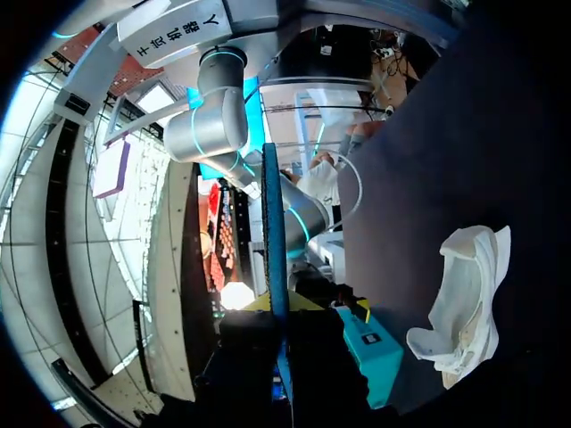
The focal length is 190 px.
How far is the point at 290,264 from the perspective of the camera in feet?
1.47

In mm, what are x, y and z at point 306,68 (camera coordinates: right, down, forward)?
(205, -1369, 1313)

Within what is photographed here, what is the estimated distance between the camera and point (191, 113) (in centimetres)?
30.9

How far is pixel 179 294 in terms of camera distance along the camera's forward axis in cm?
486.4

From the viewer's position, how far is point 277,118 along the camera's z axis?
11.084 ft

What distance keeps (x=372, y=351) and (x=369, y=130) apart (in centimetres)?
129.0

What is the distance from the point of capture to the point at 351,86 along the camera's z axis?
1.46m

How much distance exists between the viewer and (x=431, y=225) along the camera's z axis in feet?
1.01

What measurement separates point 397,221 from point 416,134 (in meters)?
0.24

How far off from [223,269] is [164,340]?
3.21 meters

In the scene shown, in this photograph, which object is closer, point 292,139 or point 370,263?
point 370,263

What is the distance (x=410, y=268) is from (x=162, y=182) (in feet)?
20.62

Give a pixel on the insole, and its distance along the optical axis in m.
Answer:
(275, 232), 0.085 m

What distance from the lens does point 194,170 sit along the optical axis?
5838 millimetres

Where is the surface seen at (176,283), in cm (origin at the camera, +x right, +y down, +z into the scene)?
(-332.3, 200.2, 489.7)

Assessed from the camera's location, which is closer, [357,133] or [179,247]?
[357,133]

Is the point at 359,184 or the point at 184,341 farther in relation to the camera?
the point at 184,341

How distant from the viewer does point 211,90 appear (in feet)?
1.02
